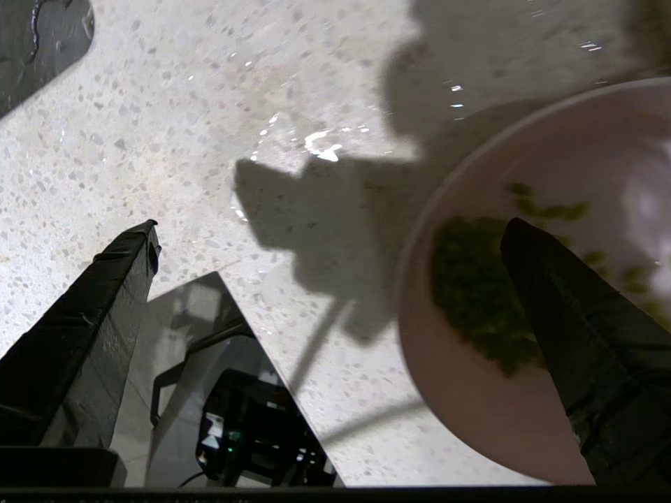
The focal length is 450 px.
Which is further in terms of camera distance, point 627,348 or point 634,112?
point 634,112

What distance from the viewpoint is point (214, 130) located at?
16.5cm

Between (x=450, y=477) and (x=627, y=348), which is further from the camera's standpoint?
(x=450, y=477)

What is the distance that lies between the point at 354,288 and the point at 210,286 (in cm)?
6.1

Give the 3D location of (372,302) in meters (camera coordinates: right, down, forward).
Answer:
(0.014, 0.020, 0.177)

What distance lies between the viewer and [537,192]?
0.156m

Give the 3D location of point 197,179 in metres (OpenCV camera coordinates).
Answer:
(-0.054, -0.028, 0.172)

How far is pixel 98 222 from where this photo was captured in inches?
7.28

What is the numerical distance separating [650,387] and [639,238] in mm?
96

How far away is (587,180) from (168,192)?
0.149m

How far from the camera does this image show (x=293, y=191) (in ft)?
0.551

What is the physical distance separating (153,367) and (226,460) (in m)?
0.397

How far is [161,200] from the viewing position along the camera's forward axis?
0.177m

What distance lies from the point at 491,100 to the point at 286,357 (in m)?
0.125

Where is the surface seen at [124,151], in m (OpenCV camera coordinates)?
(-0.084, -0.040, 0.173)

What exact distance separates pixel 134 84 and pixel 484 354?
16.7cm

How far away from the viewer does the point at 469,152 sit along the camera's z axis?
0.509 feet

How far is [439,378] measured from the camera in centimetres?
16.3

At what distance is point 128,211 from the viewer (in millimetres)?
181

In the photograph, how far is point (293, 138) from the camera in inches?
6.35

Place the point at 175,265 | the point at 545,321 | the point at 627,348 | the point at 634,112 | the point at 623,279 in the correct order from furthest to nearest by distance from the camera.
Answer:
the point at 175,265
the point at 623,279
the point at 634,112
the point at 545,321
the point at 627,348

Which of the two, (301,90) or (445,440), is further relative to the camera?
(445,440)

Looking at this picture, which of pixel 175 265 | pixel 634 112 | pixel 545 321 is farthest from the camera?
pixel 175 265
